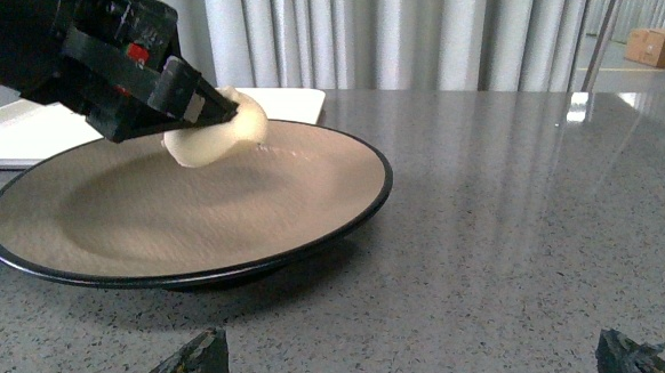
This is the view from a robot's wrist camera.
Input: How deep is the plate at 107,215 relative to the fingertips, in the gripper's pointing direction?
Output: Around 17.3 centimeters forward.
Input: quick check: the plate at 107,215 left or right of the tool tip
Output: It's left for the plate at 107,215.
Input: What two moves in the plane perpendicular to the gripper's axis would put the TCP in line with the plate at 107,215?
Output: Move the gripper 16.8 centimeters left and 5.7 centimeters down.
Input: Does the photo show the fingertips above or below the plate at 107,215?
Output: In the photo, the fingertips are below the plate at 107,215.
